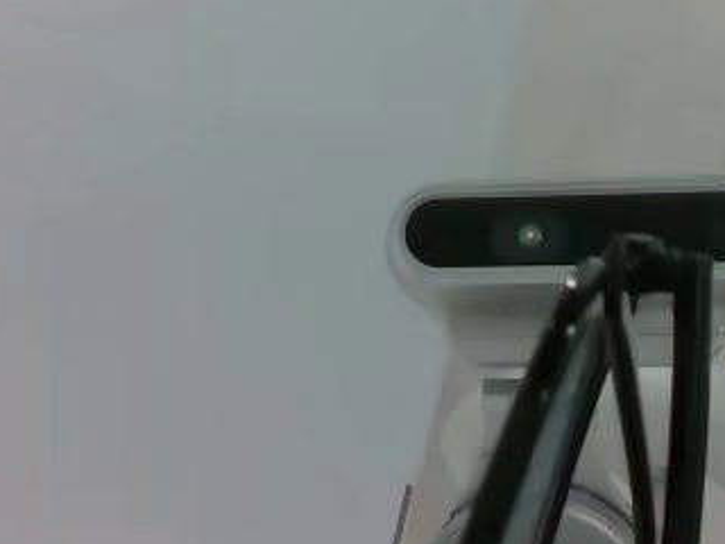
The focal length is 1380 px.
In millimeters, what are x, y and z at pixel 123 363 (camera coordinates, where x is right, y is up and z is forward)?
(-125, -48, 736)

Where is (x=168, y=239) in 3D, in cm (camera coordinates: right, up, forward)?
(-10.2, 1.8, 73.6)

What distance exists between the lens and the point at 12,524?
29.07 inches

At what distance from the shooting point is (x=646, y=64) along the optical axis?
5.580 ft

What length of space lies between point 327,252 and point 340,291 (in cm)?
2.2

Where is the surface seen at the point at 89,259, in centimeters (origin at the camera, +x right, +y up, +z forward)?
(-14.3, 0.7, 73.8)

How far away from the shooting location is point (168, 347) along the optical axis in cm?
73.5

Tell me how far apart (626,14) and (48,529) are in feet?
3.847

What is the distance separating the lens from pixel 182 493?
734 millimetres

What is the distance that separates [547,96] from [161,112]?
1.030m

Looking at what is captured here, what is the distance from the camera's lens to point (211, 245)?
2.411ft

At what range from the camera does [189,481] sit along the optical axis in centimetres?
73.3

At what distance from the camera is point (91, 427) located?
737 mm

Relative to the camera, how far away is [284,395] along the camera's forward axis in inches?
28.80

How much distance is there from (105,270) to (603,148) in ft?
3.506

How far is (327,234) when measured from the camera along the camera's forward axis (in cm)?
73.2

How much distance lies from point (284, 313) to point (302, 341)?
0.017 m

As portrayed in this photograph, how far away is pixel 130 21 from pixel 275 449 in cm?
24.0
